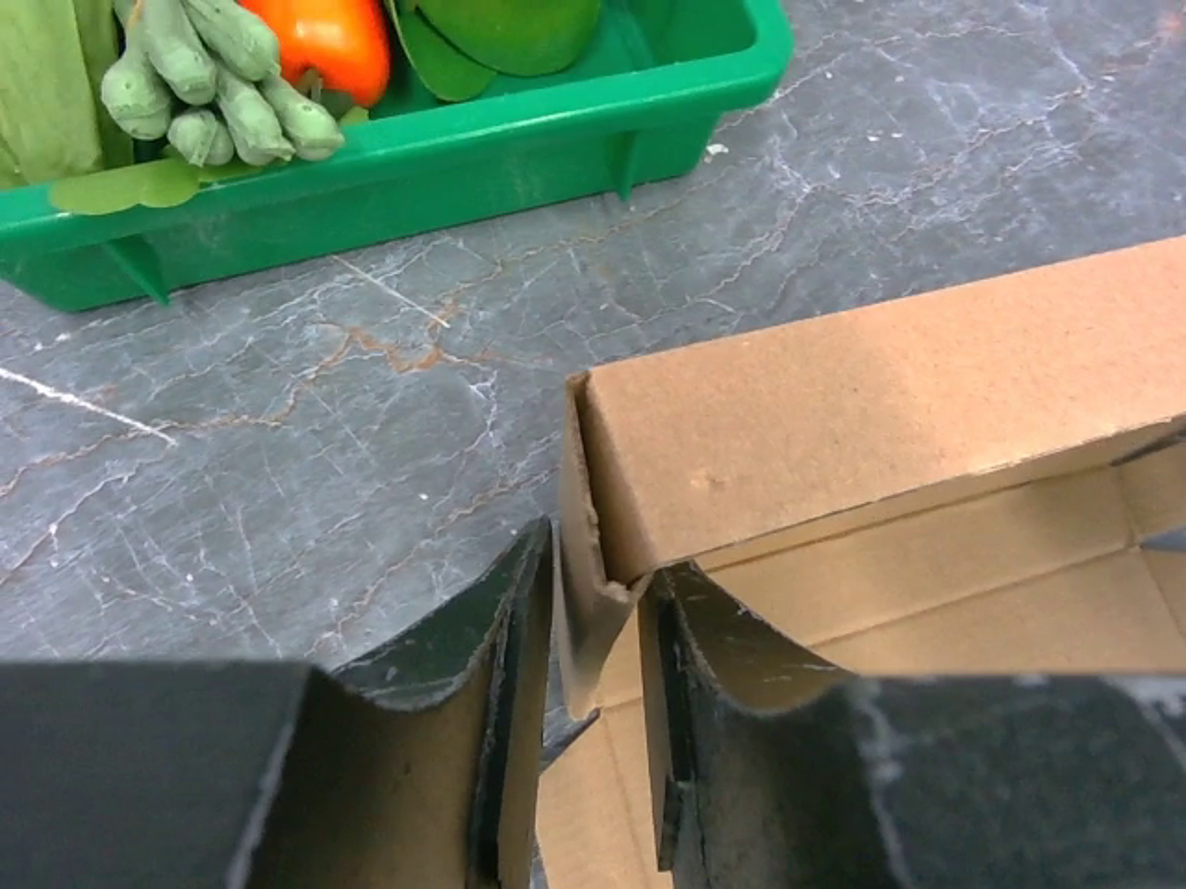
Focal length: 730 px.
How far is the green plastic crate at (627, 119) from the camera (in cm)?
20.6
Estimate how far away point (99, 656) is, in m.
0.20
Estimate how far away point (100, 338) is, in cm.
22.3
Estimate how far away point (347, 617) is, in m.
0.21
